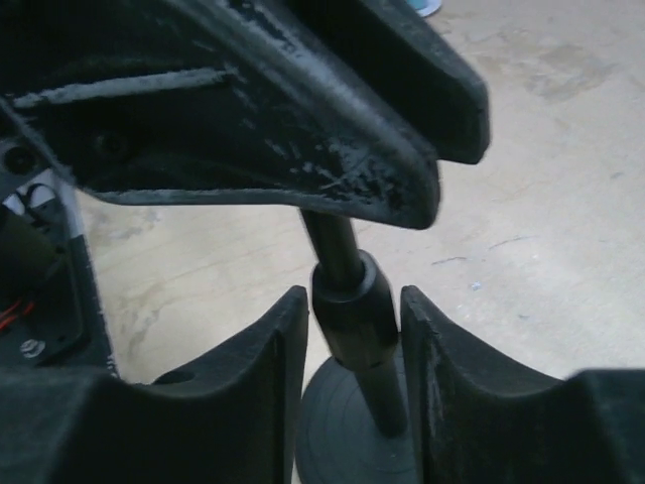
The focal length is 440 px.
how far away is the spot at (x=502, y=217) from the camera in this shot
302 millimetres
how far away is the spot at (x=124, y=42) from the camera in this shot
73 millimetres
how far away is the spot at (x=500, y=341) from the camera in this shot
247 millimetres
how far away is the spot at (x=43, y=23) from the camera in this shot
82 millimetres
